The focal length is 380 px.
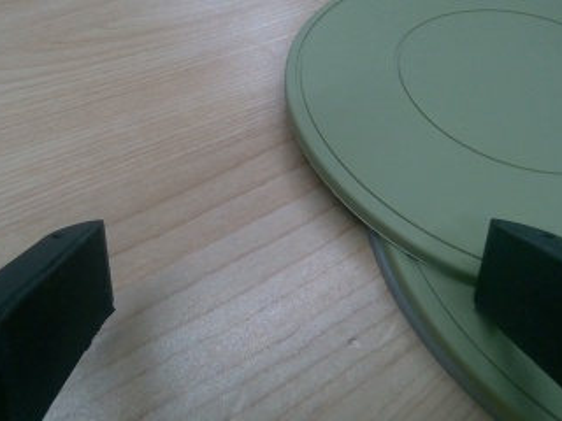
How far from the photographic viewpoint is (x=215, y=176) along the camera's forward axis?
0.423 ft

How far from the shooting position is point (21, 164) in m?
0.13

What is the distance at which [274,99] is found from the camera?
14.9 cm

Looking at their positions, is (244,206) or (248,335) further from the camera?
(244,206)

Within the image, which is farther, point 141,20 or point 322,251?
point 141,20

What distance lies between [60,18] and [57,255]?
154mm

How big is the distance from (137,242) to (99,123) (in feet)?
0.18

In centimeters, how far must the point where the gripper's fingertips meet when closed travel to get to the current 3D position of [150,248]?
4.1

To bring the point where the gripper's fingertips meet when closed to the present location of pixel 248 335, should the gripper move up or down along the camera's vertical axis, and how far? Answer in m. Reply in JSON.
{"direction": "down", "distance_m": 0.027}

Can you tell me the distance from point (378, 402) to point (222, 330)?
4.4 centimetres

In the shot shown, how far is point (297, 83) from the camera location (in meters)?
0.13

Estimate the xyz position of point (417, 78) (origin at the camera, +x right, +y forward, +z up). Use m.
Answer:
(0.044, 0.127, 0.043)

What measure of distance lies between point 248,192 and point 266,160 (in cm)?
1.4

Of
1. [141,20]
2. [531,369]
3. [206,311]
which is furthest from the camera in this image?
[141,20]

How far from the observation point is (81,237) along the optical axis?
7.3cm

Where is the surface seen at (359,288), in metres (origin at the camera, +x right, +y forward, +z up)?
(0.022, 0.113, -0.023)

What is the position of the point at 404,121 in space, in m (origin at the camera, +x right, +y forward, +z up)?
(0.036, 0.114, 0.026)

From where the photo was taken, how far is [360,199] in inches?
3.97

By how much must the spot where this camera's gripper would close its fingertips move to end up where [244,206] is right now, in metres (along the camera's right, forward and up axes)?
(-0.012, 0.010, 0.009)

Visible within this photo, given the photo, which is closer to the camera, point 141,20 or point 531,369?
point 531,369

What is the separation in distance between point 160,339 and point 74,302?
36 millimetres

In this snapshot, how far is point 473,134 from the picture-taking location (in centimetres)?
11.2

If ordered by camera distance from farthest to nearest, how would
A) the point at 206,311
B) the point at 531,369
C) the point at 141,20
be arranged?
the point at 141,20
the point at 206,311
the point at 531,369

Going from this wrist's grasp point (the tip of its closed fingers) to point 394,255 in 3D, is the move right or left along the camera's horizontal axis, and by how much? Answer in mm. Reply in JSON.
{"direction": "right", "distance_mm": 29}

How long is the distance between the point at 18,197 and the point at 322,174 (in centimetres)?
10.0

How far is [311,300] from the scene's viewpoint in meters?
0.11

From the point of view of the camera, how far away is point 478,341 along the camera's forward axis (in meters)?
0.09
